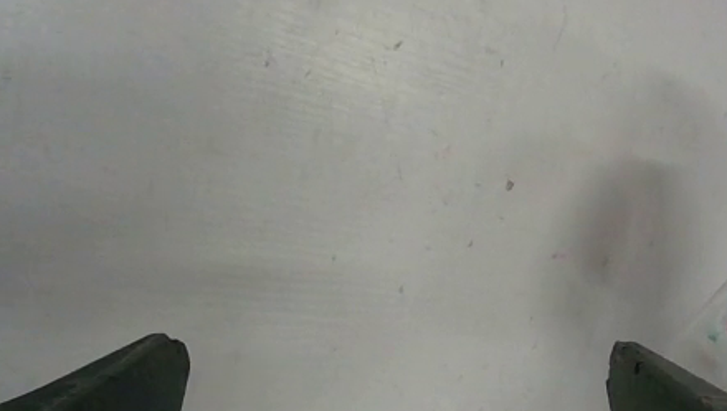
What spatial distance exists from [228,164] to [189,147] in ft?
0.04

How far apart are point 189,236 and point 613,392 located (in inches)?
5.30

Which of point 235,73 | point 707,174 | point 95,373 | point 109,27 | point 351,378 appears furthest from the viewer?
point 707,174

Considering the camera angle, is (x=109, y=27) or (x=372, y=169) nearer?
(x=109, y=27)

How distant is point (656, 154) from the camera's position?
1.230 ft

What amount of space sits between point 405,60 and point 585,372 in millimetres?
212

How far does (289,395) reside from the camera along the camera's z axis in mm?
255

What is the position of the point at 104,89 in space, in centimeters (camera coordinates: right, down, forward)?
(-6.8, -3.0, 19.9)

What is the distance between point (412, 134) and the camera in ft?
0.88

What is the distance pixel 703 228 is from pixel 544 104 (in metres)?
0.18

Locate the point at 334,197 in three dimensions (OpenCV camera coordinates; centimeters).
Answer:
(-1.0, -0.2, 25.1)

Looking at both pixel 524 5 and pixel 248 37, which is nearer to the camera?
pixel 248 37

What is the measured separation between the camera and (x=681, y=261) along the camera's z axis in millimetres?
417

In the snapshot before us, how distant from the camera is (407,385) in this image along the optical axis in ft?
0.96

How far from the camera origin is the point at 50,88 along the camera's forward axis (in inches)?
7.50

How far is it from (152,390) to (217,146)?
0.10m

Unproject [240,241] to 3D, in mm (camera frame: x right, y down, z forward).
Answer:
(-39, 12, 232)

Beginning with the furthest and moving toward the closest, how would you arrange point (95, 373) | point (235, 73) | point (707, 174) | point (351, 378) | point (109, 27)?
point (707, 174) → point (351, 378) → point (235, 73) → point (109, 27) → point (95, 373)

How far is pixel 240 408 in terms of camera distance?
24.4 centimetres

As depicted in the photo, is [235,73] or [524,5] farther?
[524,5]

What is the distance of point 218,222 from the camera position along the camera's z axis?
0.23 m

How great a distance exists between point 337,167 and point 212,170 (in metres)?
0.05

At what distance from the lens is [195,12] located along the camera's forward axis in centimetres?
21.0
